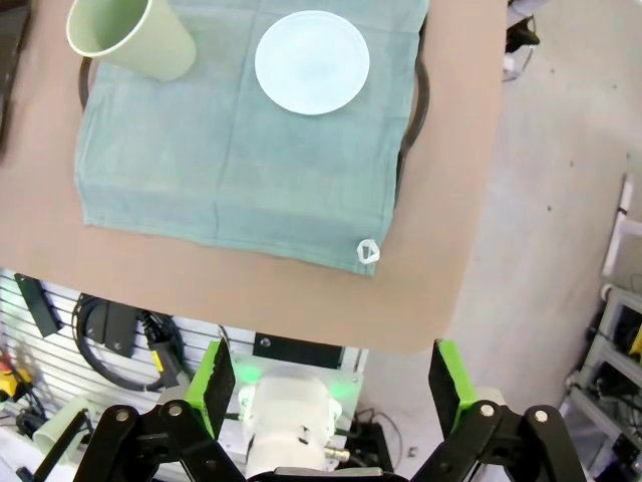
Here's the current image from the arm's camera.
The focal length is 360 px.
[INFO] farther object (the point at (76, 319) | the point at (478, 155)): point at (76, 319)
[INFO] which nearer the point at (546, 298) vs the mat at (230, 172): mat at (230, 172)
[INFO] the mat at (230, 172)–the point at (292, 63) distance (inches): 5.5
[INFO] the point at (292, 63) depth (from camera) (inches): 13.3
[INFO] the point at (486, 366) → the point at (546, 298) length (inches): 16.3
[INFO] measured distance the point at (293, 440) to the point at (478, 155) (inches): 17.5
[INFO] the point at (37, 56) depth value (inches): 14.0
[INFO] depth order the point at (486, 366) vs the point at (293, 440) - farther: point at (486, 366)
